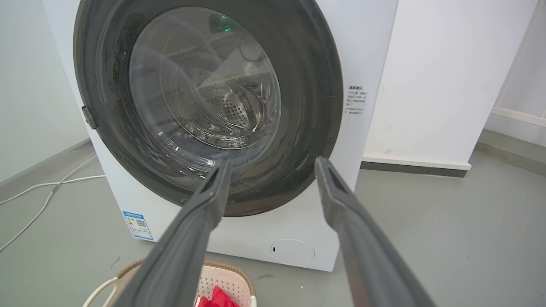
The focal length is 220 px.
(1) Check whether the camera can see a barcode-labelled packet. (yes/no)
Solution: no
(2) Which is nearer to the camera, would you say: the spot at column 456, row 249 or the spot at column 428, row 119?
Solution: the spot at column 456, row 249
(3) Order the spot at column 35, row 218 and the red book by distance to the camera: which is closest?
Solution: not in this picture
